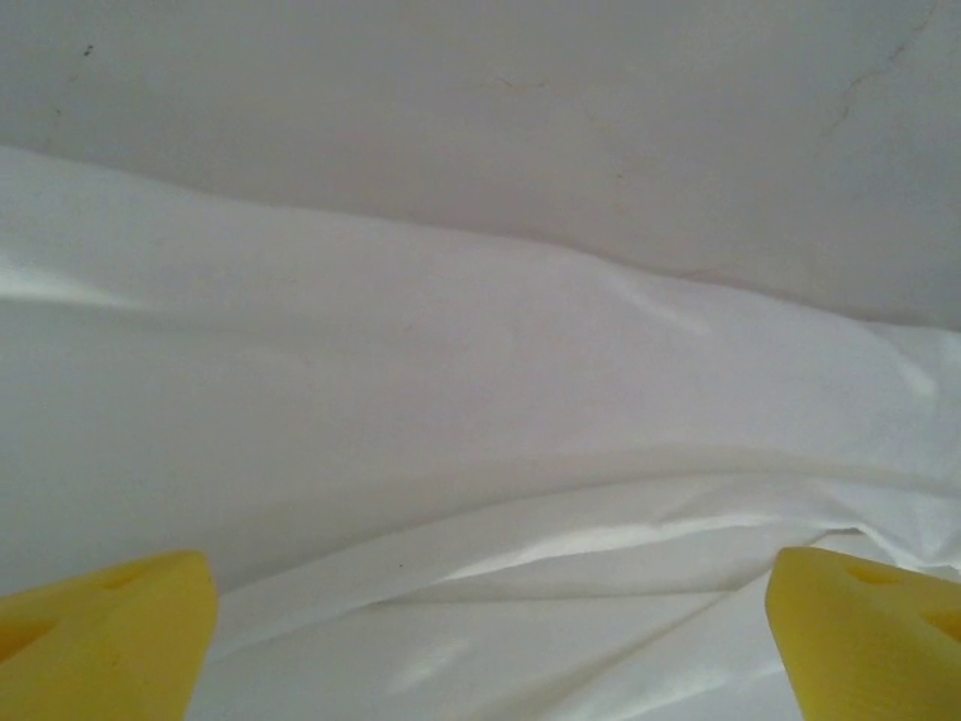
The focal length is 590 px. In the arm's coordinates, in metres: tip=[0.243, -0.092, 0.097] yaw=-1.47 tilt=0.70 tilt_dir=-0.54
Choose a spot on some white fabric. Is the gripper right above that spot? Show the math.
White fabric: pixel (485, 476)
Spot straight below the gripper: (361, 511)
Gap right in the image ≈ 0.038 m
Gap up in the image ≈ 0.007 m
Image right, in the arm's axes = (cos(yaw), sin(yaw)) = (cos(-1.47), sin(-1.47)) = (0.101, -0.995)
Image up, in the arm's axes = (-sin(yaw), cos(yaw)) = (0.995, 0.101)
Move = gap right × image right + gap up × image up = 0.038 × (0.101, -0.995) + 0.007 × (0.995, 0.101) = (0.011, -0.037) m
Target = tip + move = (0.243, -0.092) + (0.011, -0.037) = (0.254, -0.129) m
Length of the move = √(0.011² + (-0.037)²) = 0.039 m
Lined up (within 0.02 m)? 0.039 ≥ 0.02, so no
